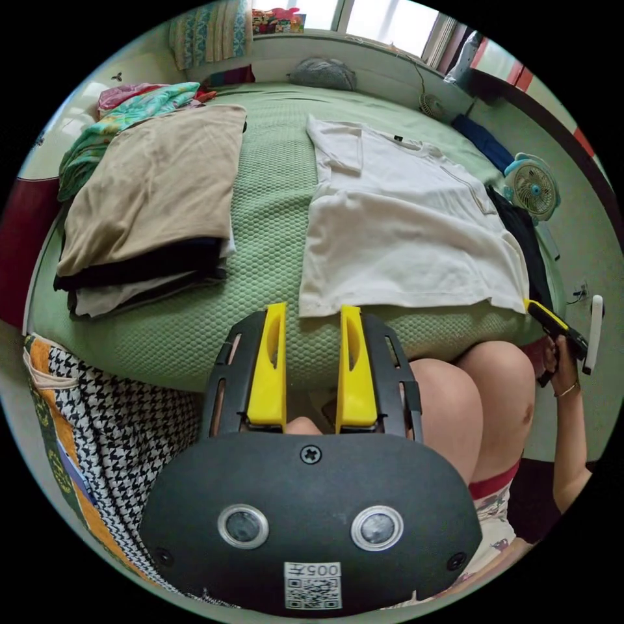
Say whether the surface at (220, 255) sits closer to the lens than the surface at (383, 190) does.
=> yes
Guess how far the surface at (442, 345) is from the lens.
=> ~216mm
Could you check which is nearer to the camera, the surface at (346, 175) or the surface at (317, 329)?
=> the surface at (317, 329)
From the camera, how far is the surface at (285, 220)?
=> ~209mm
